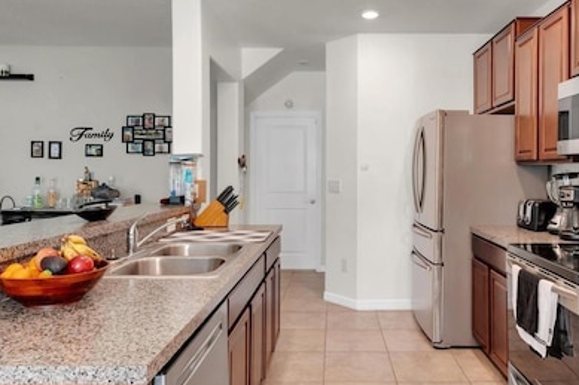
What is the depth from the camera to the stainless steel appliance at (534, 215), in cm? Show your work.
Edges: (516, 214), (555, 213)
Real span parallel to the image plane ≈ 25.7 cm
Span in pixels = sqrt((555 - 516)^2 + (214 - 213)^2) = 39 px
Focal length ≈ 450 px
Depth = focal length * real span / span in pixels = 450 * 25.7 / 39 = 296.5 cm
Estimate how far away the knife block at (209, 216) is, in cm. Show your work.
Edges: (194, 219), (228, 219)
Real span parallel to the image plane ≈ 24.9 cm
Span in pixels = 228 - 194 = 34 px
Depth = focal length * real span / span in pixels = 450 * 24.9 / 34 = 329.6 cm
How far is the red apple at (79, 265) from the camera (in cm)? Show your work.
Edges: (66, 265), (95, 263)
Real span parallel to the image plane ≈ 8.5 cm
Span in pixels = sqrt((95 - 66)^2 + (265 - 263)^2) = 29 px
Depth = focal length * real span / span in pixels = 450 * 8.5 / 29 = 131.9 cm
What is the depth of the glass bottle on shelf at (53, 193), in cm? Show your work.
Edges: (54, 178), (52, 208)
Real span parallel to the image plane ≈ 31.8 cm
Span in pixels = sqrt((54 - 52)^2 + (208 - 178)^2) = 30 px
Depth = focal length * real span / span in pixels = 450 * 31.8 / 30 = 477.0 cm
